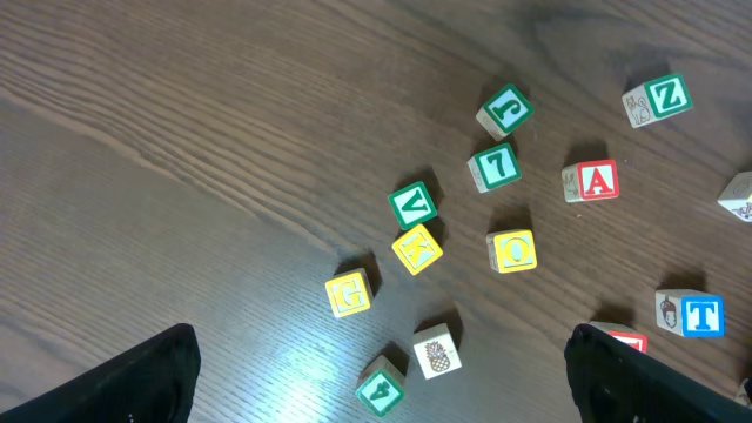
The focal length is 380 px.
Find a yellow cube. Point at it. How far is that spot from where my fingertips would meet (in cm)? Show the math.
Where the fingertips would meet: at (374, 346), depth ≈ 9.5 cm
Yellow cube: at (416, 248), depth ≈ 29.9 cm
Forward = object depth - fingertip depth = 29.9 - 9.5 = 20.4 cm
Right of the fingertips ≈ 3.0 cm
Down from the fingertips ≈ -0.5 cm
Total distance = √(forward² + right² + down²) = √(20.4² + 3.0² + (-0.5)²) = 20.6 cm
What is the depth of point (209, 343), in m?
0.339
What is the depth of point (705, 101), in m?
0.317
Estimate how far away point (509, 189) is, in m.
0.326
